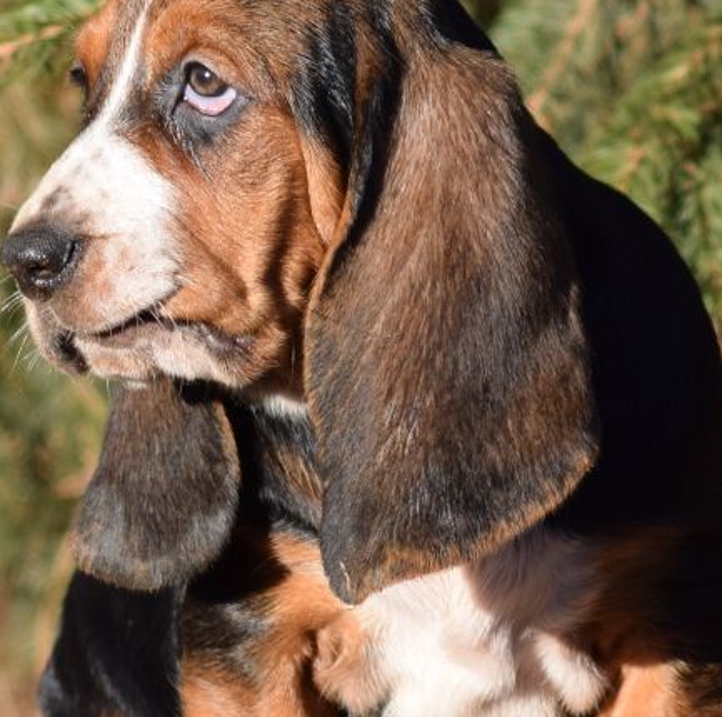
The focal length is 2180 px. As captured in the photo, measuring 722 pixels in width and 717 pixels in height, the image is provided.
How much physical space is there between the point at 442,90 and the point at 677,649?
31.5 inches

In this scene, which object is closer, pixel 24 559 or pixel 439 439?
pixel 439 439

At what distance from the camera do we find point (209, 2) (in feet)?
9.24

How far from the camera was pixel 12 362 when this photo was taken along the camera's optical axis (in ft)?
16.5

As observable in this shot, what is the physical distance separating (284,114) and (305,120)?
0.10 feet

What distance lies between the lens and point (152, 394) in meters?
3.01

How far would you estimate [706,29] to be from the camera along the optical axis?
3.64 meters

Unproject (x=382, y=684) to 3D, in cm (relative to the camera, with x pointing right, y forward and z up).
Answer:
(3, 297, -45)

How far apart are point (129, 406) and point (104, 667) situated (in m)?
0.66

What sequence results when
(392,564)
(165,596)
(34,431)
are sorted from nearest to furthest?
1. (392,564)
2. (165,596)
3. (34,431)

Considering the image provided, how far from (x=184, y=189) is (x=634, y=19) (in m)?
1.63

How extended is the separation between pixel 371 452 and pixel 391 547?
125mm

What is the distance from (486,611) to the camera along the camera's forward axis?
2.89m

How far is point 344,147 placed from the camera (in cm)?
277

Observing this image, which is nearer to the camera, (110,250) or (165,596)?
(110,250)

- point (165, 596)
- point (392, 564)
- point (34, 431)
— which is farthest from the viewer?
point (34, 431)

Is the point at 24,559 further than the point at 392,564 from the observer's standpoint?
Yes

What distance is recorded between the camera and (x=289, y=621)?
292 cm

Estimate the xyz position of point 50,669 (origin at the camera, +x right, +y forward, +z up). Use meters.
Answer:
(-0.54, 3.77, -0.54)

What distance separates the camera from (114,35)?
295cm

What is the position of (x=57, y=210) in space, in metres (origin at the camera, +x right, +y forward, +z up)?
(-0.38, 2.74, 0.18)

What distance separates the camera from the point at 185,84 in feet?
9.25

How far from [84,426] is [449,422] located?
251cm
